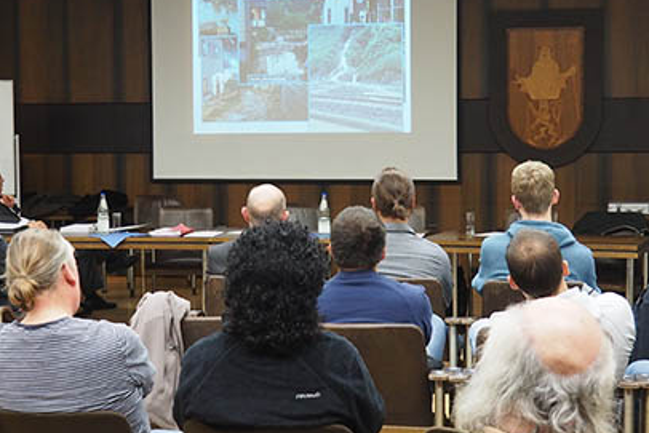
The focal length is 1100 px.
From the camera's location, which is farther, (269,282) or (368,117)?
(368,117)

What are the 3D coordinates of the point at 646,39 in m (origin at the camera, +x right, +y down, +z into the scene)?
(2.75, -1.51, 9.45)

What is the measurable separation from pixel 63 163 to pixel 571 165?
479 cm

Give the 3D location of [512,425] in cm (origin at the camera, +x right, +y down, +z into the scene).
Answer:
(30, 34, 178)

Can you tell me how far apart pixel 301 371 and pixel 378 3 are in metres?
7.45

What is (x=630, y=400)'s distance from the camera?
347cm

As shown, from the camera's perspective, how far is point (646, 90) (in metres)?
9.49

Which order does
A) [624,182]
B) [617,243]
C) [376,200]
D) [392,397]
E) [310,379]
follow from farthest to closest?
1. [624,182]
2. [617,243]
3. [376,200]
4. [392,397]
5. [310,379]

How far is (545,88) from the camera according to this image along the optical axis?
31.4 feet

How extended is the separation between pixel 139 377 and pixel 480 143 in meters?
7.12

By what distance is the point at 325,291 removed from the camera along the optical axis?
3.75m

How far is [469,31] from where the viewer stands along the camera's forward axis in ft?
31.7

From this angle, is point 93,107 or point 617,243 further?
point 93,107

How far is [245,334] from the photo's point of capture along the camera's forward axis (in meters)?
2.55

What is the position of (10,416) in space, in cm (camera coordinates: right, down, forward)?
(-80, 51, 279)

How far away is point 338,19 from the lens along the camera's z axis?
383 inches

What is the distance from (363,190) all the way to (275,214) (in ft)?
16.1

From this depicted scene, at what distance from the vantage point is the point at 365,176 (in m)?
9.86

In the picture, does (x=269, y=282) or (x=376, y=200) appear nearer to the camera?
(x=269, y=282)

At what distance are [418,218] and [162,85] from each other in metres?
3.08

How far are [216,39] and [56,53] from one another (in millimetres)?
1694

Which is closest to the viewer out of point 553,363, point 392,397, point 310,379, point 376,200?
point 553,363

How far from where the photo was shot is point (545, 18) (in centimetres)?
954
